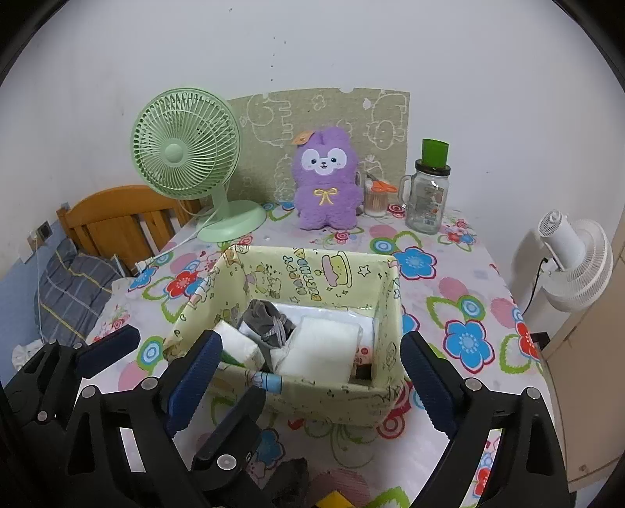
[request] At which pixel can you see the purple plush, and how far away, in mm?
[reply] [326, 183], 446 millimetres
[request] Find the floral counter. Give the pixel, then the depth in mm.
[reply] [461, 289], 329 millimetres
